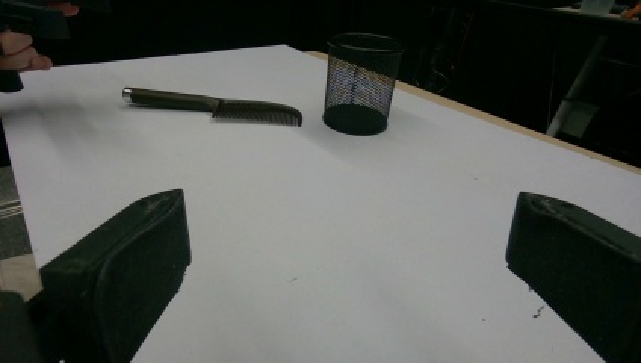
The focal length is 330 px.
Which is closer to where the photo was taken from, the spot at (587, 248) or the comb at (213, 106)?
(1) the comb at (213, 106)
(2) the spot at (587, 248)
2
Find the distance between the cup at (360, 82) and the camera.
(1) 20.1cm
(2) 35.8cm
2
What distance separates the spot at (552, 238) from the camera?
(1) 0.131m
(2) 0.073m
2
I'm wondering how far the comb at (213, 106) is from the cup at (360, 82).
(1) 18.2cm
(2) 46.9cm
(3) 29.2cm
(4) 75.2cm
1
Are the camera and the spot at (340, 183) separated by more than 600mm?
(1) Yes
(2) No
2
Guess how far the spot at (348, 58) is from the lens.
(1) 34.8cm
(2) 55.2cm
1
